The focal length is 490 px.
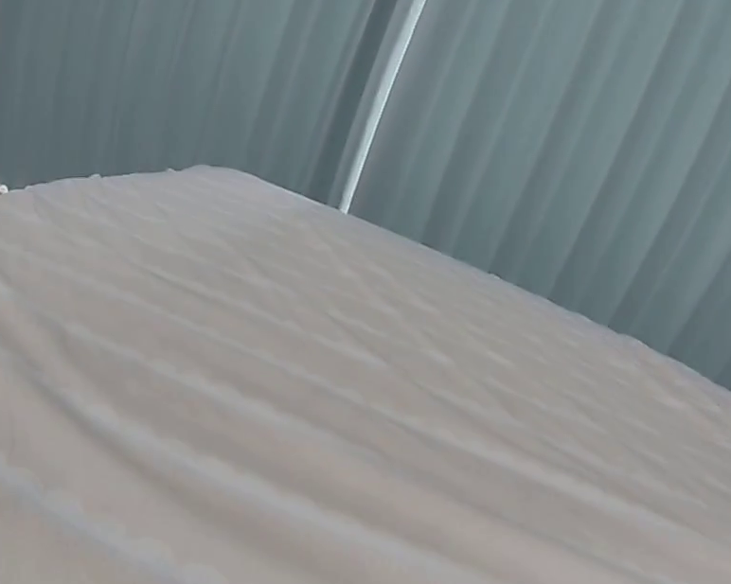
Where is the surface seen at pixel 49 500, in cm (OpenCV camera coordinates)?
(-16.9, 10.2, 21.8)

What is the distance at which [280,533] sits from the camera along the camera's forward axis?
25.1 cm

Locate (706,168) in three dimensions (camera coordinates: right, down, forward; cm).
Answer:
(92.6, -37.7, 118.6)

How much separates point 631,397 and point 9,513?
0.75 metres

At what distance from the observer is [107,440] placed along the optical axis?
274 mm

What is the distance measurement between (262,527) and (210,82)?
1492 mm

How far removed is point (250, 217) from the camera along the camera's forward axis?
0.84m

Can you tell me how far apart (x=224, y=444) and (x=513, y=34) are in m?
1.30

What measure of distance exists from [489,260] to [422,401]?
40.33 inches

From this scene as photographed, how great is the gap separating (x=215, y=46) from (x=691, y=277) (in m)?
1.55

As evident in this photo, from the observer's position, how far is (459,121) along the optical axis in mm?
1323

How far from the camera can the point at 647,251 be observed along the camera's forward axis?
1283 millimetres

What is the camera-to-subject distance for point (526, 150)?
4.261 feet

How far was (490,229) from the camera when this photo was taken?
137.9 centimetres

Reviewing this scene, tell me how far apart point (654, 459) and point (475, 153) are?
101.6 centimetres

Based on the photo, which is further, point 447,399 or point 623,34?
point 623,34

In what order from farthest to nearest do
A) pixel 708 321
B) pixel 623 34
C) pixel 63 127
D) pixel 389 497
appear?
pixel 63 127
pixel 708 321
pixel 623 34
pixel 389 497

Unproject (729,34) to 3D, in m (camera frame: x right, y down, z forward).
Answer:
(0.948, -0.740, 1.077)

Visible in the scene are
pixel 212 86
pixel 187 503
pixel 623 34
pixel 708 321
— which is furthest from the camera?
pixel 212 86

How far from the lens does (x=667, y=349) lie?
4.376 feet

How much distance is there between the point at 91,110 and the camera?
61.84 inches

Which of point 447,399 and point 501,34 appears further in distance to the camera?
point 501,34
